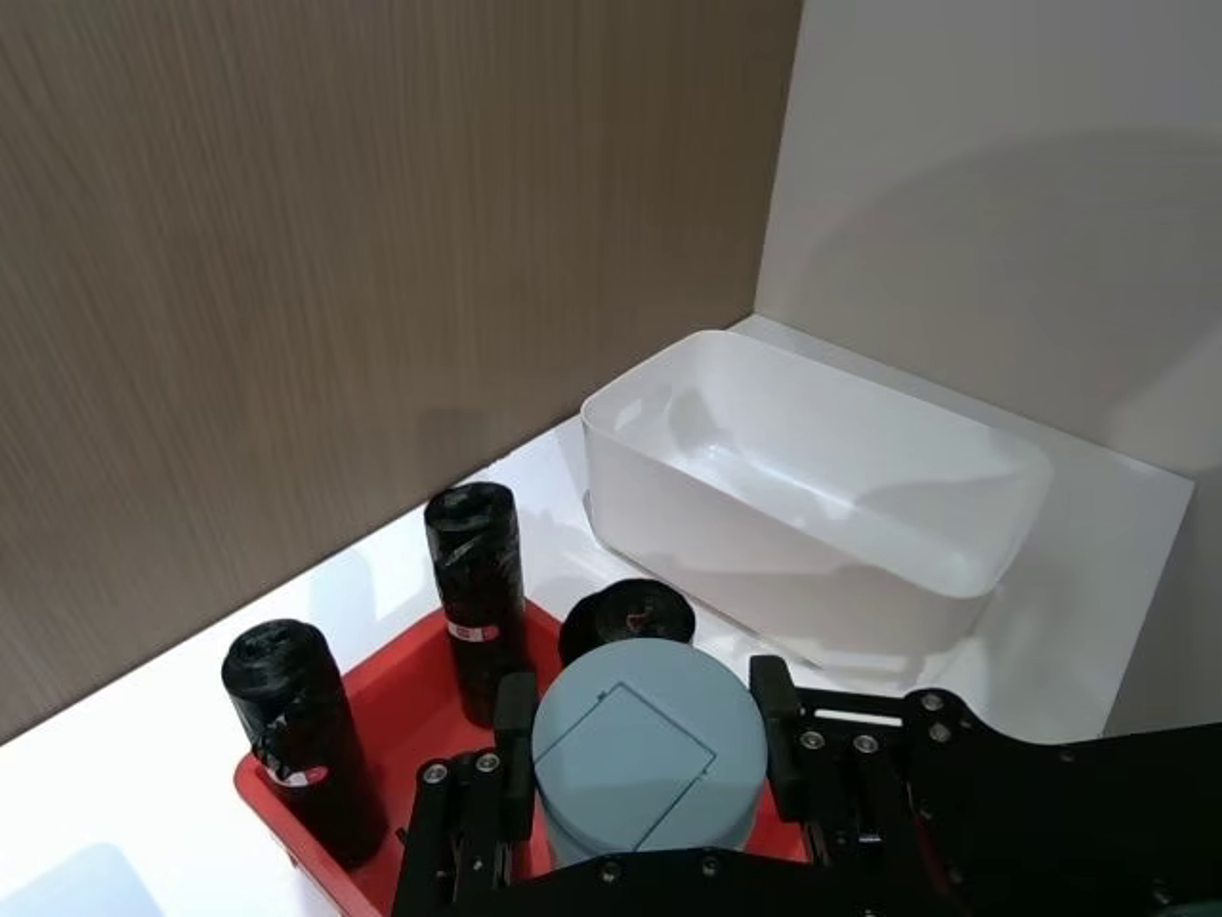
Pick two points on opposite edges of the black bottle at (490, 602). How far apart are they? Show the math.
Real span ≈ 4.2 cm
Opposite edges: (445, 611), (522, 597)
Span in the image = √((522 − 445)² + (611 − 597)²) = 78 px
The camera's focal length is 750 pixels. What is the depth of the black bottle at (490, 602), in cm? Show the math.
Distance from the camera = focal length × real span / span in the image = 750 × 4.2 / 78 = 40.4 cm
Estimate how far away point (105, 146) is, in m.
0.36
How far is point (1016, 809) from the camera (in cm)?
18.3
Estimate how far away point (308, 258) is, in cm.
46.4
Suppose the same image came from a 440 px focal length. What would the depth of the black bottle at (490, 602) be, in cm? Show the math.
Distance from the camera = focal length × real span / span in the image = 440 × 4.2 / 78 = 23.7 cm
